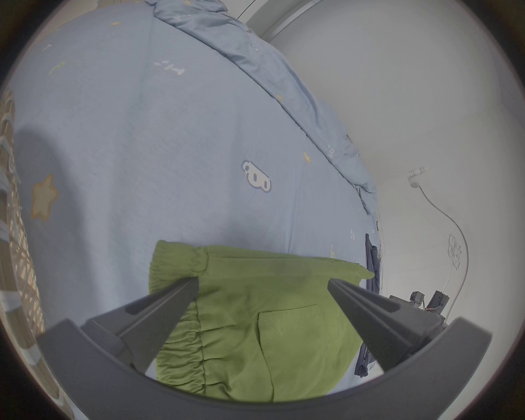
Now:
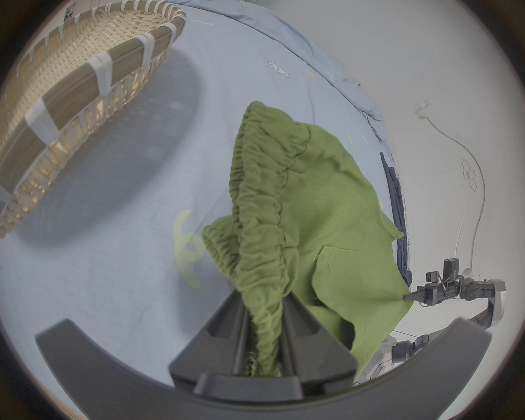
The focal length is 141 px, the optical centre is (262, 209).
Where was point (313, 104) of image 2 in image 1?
[295, 236]
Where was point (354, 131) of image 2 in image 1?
[342, 234]
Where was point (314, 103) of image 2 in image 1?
[298, 229]
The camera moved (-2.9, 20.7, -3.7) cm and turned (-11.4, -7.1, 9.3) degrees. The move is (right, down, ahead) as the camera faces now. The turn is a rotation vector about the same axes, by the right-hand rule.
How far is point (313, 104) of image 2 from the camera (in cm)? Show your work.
Match in image 1: (295, 236)
Lens distortion: too large to triangulate
Depth by eye ≈ 24.2 cm
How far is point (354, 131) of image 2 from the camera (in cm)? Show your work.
Match in image 1: (342, 234)
Lens distortion: too large to triangulate
Depth by eye ≈ 36.0 cm
